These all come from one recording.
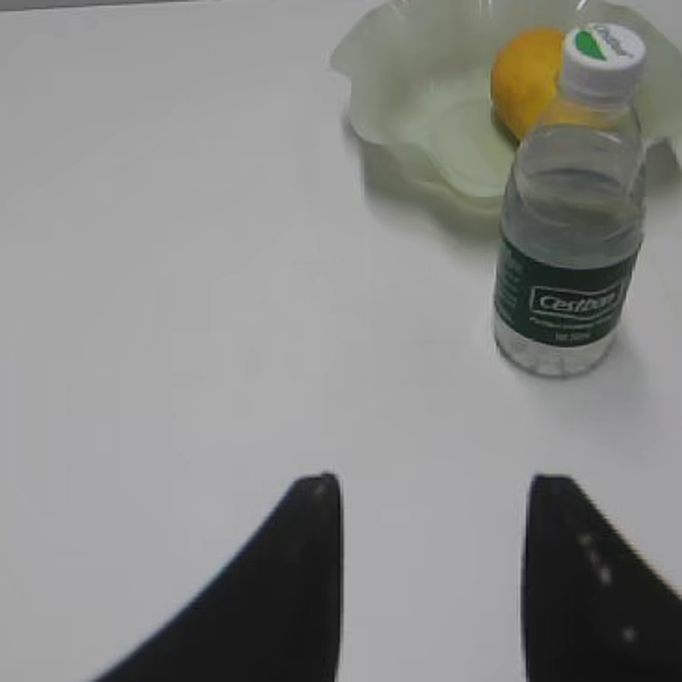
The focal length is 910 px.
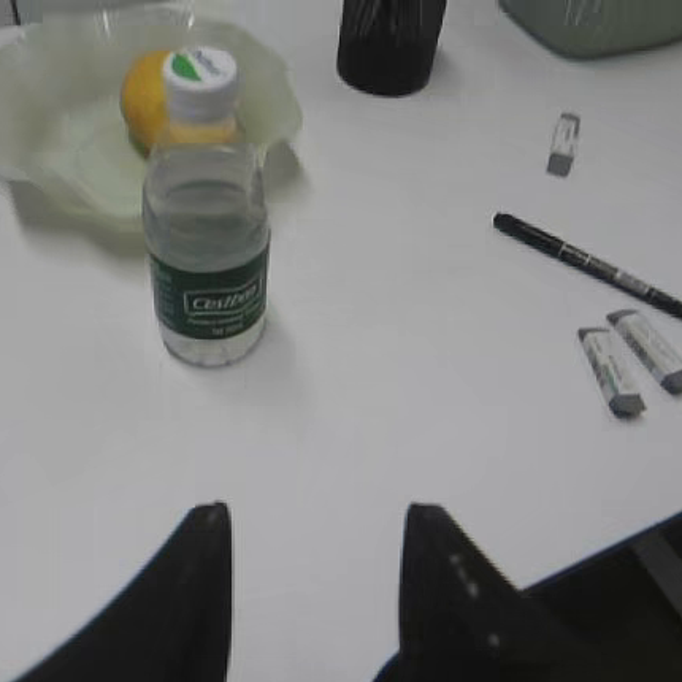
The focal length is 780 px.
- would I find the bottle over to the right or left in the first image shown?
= right
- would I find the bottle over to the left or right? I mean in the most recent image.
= left
